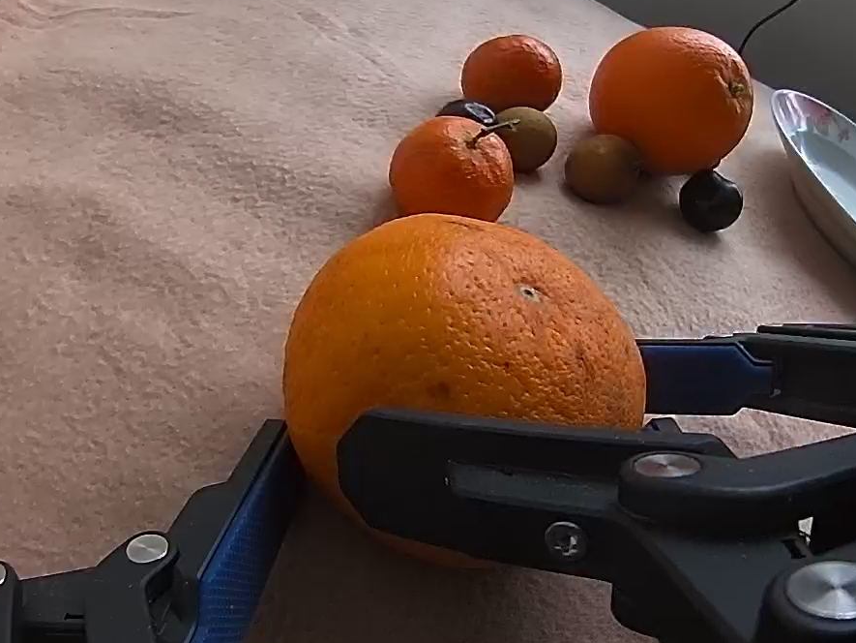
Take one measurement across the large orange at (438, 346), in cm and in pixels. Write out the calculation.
Physical span ≈ 6.1 cm
Opposite edges: (283, 394), (605, 296)
Span in the image = sqrt((605 - 283)^2 + (394 - 296)^2) = 337 px
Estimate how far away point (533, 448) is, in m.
0.069
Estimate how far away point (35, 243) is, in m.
0.126
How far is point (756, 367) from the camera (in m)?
0.126
